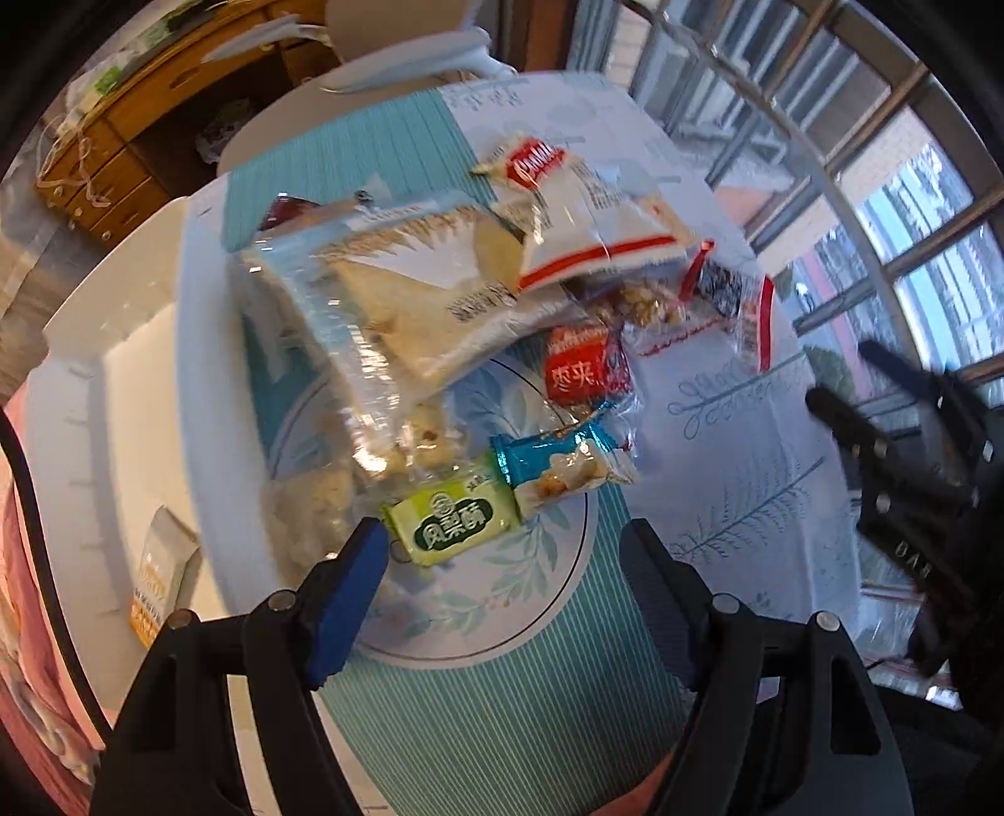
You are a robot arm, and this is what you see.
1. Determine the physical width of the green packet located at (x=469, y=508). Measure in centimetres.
3.8
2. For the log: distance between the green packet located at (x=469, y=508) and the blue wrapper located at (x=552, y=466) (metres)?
0.049
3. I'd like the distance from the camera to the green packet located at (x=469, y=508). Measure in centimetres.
19.9
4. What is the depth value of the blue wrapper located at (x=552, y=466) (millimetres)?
193
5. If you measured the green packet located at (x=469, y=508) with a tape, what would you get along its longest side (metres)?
0.065
